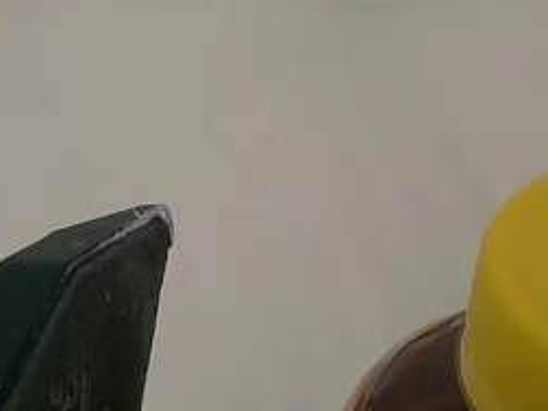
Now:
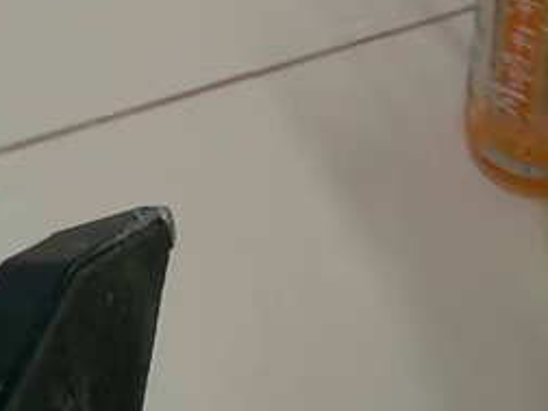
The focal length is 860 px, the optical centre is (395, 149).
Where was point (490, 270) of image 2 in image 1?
out of view
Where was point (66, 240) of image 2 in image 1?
on the gripper
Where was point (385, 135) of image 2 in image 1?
out of view
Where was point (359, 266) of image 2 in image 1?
out of view
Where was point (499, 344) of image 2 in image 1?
out of view
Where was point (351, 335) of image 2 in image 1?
out of view
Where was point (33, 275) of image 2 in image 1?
on the gripper
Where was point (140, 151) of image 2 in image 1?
out of view
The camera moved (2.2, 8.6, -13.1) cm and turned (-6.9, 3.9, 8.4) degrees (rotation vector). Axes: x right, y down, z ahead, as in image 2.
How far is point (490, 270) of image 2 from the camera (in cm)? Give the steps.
In image 1: out of view, so can't triangulate
Depth by eye ≈ 32.5 cm
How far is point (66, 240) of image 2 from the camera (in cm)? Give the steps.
In image 1: it moves with the camera, so can't triangulate
Depth by eye ≈ 8.4 cm
